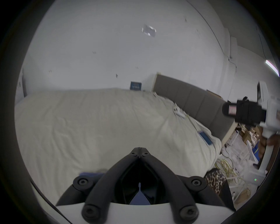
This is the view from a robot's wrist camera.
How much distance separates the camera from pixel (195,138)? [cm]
approx. 46.3cm
